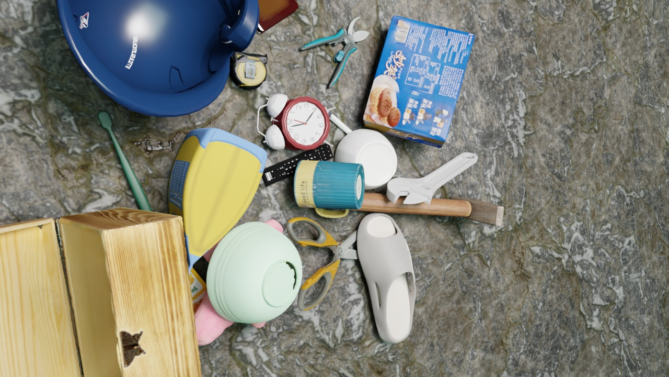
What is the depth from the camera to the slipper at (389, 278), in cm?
91.8
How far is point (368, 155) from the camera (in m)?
0.849
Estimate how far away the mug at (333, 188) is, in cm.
83.2
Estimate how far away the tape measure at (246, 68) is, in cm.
79.9
